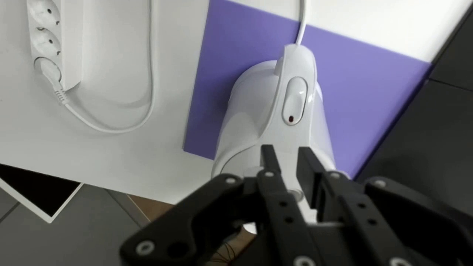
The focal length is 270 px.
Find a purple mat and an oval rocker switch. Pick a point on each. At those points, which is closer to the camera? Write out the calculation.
Purple mat: pixel (354, 81), depth ≈ 37.1 cm
Oval rocker switch: pixel (295, 98), depth ≈ 21.7 cm
Comparison: 21.7 < 37.1
Closer: oval rocker switch
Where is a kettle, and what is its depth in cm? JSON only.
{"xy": [246, 114], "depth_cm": 27.4}
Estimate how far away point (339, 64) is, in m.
0.362
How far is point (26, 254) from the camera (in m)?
1.057
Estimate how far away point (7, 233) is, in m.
1.009
